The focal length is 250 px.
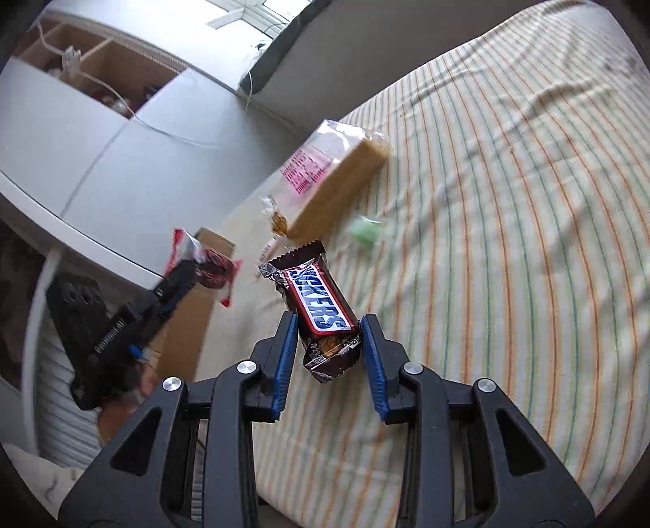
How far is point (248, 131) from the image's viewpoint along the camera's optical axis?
67.9 centimetres

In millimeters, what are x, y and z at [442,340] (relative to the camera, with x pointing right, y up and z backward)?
(49, -35, -93)

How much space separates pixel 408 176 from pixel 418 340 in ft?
0.356

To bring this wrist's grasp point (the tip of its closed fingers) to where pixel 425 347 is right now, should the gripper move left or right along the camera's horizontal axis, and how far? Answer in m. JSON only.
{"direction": "right", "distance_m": 0.042}

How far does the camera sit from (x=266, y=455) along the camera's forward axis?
0.133 metres

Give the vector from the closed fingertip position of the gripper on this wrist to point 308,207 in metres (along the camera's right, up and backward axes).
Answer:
(-0.015, 0.074, -0.059)

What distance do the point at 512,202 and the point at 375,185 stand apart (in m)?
0.106

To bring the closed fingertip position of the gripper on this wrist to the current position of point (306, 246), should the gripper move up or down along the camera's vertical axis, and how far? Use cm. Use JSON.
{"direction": "up", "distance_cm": 4.2}

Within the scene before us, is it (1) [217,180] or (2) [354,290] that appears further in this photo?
(1) [217,180]

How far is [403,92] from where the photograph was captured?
0.207 metres

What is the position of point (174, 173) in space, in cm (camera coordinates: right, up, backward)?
(-37.0, 20.4, -50.6)

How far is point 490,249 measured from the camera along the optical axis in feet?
0.304

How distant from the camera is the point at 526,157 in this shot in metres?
0.090

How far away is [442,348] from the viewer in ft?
0.300

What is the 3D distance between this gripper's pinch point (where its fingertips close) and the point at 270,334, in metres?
0.084

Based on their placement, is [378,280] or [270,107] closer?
[378,280]

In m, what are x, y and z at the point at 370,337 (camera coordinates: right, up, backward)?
(0.018, -0.032, -0.095)

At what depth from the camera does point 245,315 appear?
0.820 feet

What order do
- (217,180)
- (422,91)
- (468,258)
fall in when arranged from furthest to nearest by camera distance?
1. (217,180)
2. (422,91)
3. (468,258)

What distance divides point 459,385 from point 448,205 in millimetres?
91

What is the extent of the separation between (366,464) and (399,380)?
5.8cm

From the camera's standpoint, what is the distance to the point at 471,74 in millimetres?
141

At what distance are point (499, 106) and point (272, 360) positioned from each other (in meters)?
0.193

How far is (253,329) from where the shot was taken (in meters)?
0.222

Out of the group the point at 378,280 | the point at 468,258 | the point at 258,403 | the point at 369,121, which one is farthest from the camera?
the point at 369,121

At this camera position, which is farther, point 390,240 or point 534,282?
point 390,240

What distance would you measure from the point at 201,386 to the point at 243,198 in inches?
24.63
